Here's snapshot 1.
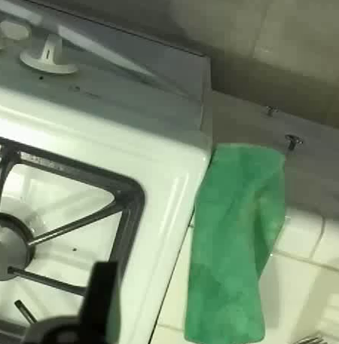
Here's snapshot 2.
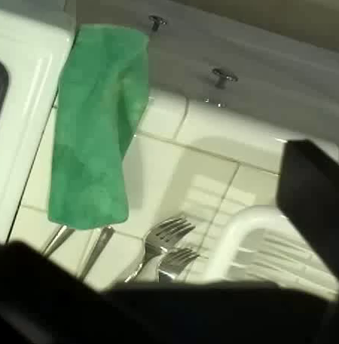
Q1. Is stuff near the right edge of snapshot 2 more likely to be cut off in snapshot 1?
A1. yes

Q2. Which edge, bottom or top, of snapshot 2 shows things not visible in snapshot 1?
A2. bottom

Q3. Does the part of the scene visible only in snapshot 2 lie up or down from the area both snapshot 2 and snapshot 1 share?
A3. down

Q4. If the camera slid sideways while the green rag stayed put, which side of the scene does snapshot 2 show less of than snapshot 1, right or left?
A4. left

